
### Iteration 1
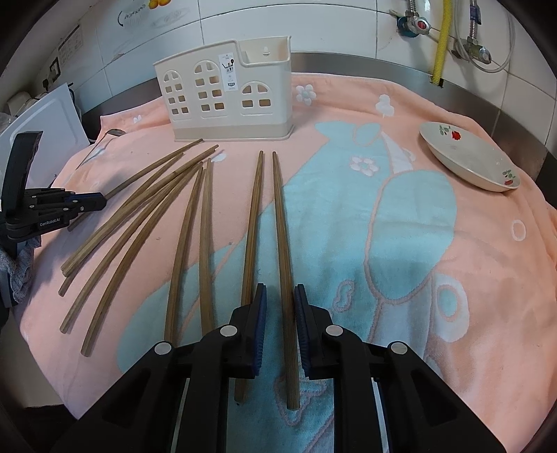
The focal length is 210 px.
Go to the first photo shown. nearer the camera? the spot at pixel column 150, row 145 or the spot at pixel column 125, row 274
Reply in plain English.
the spot at pixel column 125, row 274
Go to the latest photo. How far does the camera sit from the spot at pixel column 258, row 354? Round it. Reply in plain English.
Close to 0.07 metres.

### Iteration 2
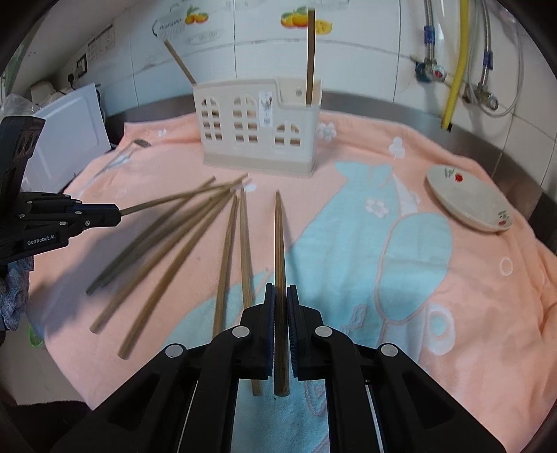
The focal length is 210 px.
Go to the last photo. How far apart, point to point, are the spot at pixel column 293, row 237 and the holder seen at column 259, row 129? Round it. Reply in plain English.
Around 0.16 metres, point to point.
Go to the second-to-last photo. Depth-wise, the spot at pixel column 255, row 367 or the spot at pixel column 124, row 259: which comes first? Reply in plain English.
It looks like the spot at pixel column 255, row 367 is nearer.

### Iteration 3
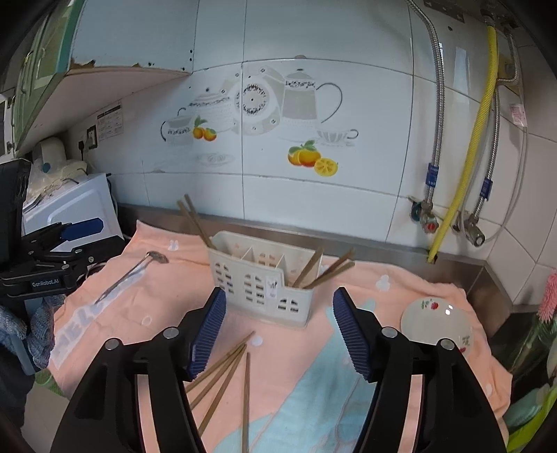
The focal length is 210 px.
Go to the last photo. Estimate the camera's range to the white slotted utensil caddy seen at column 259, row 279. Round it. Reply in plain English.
That's 0.33 metres.
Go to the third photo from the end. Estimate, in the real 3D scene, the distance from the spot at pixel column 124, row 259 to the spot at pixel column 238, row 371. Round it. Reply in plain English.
My estimate is 0.15 metres.

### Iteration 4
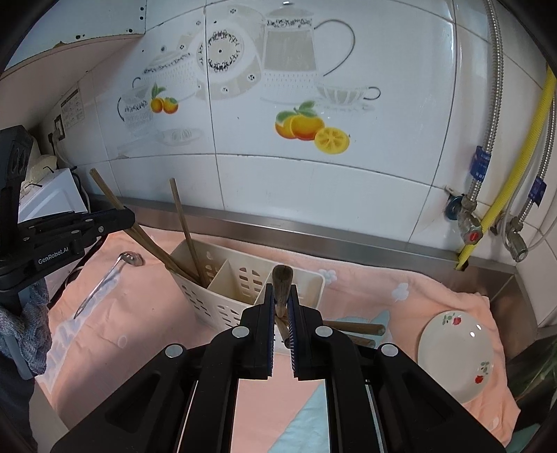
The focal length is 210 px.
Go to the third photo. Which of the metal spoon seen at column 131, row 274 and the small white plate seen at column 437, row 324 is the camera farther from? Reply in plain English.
The metal spoon is the more distant one.
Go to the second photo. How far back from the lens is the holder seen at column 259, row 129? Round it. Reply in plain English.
0.27 metres from the camera.
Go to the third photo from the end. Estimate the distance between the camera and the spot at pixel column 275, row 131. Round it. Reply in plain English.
That's 0.27 metres.
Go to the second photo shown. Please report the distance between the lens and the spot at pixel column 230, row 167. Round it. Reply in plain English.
The camera is 0.33 metres from the spot at pixel column 230, row 167.
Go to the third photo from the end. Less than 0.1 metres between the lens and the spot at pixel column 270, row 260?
no
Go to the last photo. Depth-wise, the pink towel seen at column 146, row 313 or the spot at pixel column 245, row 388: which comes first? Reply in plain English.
The spot at pixel column 245, row 388 is closer to the camera.
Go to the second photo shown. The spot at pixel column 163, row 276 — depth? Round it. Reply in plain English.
Close to 0.18 metres.
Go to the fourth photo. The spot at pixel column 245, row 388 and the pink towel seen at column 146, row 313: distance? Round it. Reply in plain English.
Around 0.23 metres.
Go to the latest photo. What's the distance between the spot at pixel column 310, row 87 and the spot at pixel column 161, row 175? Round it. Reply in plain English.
Around 0.32 metres.
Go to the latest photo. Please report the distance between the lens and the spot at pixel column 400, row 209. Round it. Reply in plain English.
0.28 metres from the camera.
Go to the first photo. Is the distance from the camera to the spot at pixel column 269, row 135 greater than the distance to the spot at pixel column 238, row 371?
yes
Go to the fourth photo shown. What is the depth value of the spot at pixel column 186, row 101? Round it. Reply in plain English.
Close to 0.26 metres.
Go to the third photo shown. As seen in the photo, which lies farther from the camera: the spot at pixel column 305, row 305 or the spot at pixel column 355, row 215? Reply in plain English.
The spot at pixel column 355, row 215 is deeper.
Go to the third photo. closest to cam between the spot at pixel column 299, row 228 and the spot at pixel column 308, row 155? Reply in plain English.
The spot at pixel column 308, row 155 is nearer the lens.
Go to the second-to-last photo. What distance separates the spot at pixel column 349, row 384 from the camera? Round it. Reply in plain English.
Roughly 0.27 metres from the viewpoint.
